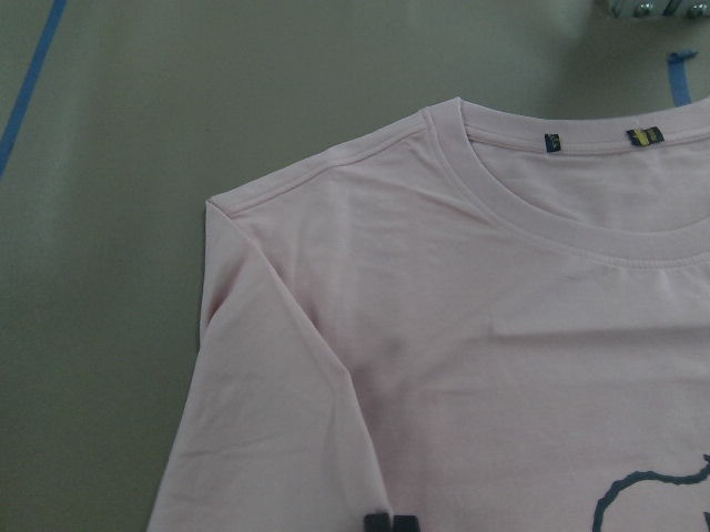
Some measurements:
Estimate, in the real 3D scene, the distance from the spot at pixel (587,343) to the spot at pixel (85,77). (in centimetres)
33.1 centimetres
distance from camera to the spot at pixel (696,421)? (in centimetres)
22.9 centimetres
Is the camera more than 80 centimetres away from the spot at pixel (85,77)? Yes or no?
no
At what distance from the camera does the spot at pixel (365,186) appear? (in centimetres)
28.4 centimetres
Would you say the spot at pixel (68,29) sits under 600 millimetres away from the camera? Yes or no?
yes
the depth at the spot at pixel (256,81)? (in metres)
0.319 metres
